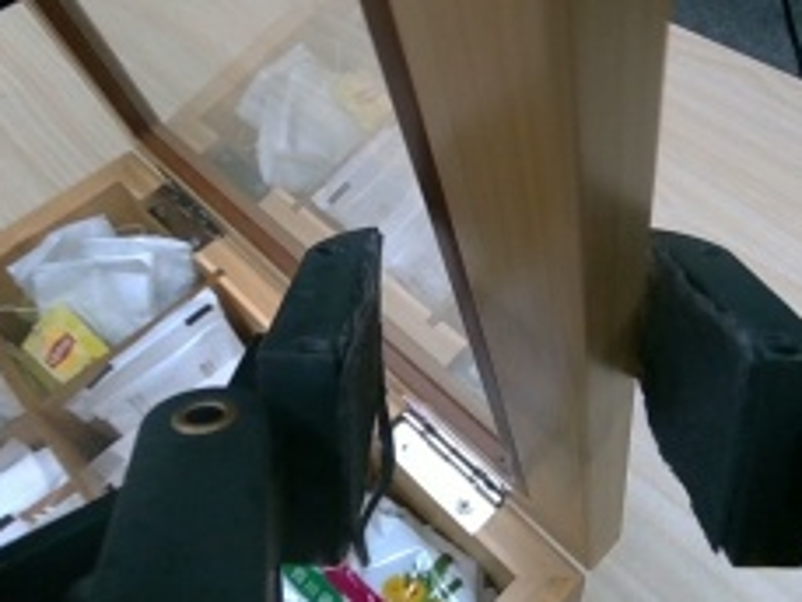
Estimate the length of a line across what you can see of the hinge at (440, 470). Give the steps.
Actual span ≈ 1.5 cm
Endpoints: (423, 489), (462, 448)
Span in pixels = √((462 - 423)² + (489 - 448)²) = 57 px
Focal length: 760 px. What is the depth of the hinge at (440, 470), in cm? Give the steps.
Depth = focal length × actual span / span in pixels = 760 × 1.5 / 57 = 20.0 cm
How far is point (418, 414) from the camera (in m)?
0.218
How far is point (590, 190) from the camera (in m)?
0.066
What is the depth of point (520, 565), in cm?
19.0
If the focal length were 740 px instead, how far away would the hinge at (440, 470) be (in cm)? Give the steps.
Depth = focal length × actual span / span in pixels = 740 × 1.5 / 57 = 19.5 cm
